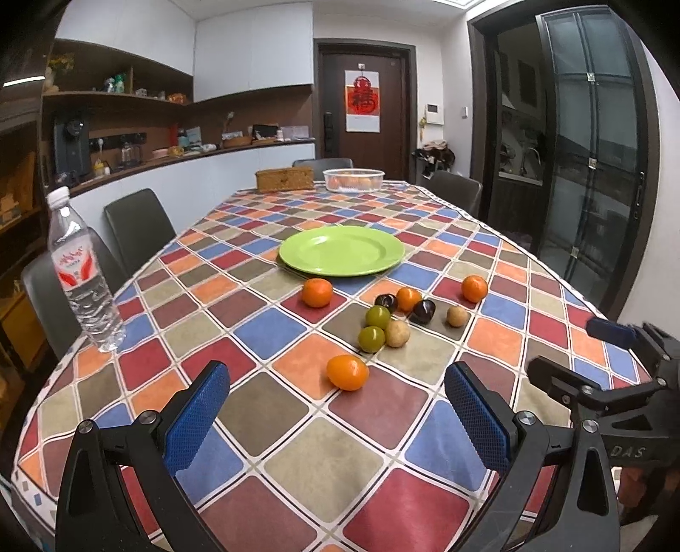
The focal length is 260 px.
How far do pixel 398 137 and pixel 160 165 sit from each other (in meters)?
2.18

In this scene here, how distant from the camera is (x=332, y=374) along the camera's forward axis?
0.720ft

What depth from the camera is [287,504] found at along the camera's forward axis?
0.440 feet

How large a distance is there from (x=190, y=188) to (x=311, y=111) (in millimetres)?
1274

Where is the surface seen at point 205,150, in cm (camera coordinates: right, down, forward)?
(-114.1, -120.4, 182.9)

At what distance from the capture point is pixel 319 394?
22.3 centimetres

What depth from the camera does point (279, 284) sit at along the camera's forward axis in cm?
39.0

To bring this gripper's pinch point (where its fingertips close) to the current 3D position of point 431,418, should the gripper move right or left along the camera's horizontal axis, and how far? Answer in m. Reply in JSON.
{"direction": "right", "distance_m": 0.081}

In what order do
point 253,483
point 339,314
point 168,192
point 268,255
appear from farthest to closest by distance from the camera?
point 168,192, point 268,255, point 339,314, point 253,483

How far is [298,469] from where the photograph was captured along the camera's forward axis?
0.526ft

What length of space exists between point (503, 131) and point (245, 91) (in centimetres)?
258.6

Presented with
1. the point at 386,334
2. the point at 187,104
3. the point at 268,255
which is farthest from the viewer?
the point at 187,104

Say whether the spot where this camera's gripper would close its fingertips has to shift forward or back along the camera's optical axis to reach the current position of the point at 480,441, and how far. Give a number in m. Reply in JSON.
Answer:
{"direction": "back", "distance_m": 0.060}

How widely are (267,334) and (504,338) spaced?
0.29m

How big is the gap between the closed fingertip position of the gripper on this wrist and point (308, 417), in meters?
0.11

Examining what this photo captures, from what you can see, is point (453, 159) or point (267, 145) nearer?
point (267, 145)

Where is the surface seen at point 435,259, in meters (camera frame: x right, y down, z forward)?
(0.184, -0.055, 0.463)

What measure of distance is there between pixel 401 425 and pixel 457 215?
28.26 inches

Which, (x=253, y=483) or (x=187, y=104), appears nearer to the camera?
(x=253, y=483)

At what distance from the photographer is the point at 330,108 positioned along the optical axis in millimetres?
2114

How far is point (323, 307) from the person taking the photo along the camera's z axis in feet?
1.11

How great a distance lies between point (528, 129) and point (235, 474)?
350.7 centimetres

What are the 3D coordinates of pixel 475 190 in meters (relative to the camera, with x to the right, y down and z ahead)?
(0.465, -0.329, 0.746)

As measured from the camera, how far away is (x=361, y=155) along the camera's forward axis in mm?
2387

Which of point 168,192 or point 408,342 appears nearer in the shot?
point 408,342

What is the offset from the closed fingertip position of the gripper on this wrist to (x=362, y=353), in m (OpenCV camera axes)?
(0.027, 0.034, 0.138)

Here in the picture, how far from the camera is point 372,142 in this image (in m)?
2.32
